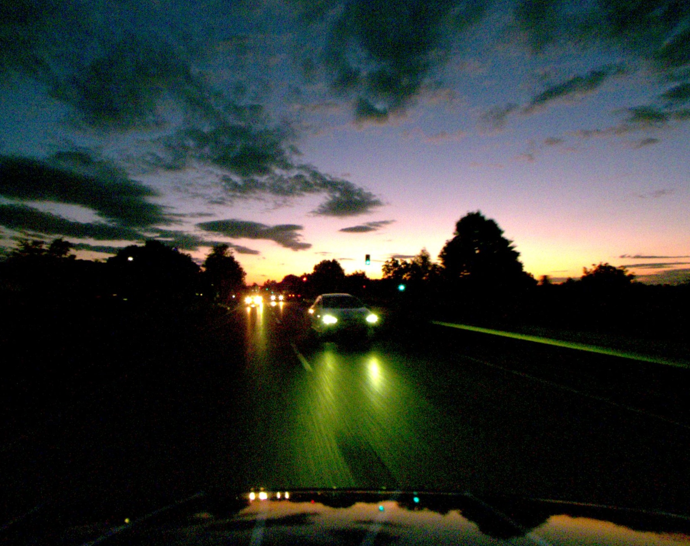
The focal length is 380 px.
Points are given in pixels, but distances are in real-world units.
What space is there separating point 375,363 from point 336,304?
7256 mm

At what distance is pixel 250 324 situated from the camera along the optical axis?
19434 mm

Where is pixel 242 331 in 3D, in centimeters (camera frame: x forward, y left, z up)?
(1566, 435, -249)

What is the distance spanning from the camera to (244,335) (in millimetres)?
14305

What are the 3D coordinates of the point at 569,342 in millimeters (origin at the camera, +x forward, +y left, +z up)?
(7041, -3560, -1165)

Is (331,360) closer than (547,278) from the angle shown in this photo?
Yes

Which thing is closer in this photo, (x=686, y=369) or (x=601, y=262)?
(x=686, y=369)

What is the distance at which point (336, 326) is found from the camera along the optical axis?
1362 cm

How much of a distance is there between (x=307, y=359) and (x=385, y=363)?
6.02 feet

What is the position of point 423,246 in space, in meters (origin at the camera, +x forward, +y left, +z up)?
(58.70, -10.74, 3.73)

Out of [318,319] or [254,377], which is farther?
[318,319]

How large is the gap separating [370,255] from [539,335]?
4387 centimetres

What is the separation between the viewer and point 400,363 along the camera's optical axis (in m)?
8.94

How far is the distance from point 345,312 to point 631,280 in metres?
95.2

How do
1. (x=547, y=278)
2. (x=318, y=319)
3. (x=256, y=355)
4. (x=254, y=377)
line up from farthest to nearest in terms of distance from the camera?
(x=547, y=278)
(x=318, y=319)
(x=256, y=355)
(x=254, y=377)

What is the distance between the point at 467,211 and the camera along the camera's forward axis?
173ft

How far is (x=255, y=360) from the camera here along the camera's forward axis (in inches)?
357

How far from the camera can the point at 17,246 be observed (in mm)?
63545

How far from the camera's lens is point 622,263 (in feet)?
302

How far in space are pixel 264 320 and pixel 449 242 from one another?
34047mm

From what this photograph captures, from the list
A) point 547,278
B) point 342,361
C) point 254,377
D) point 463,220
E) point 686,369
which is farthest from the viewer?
point 463,220

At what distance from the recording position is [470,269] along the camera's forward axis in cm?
4977

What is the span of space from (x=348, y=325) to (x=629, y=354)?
339 inches
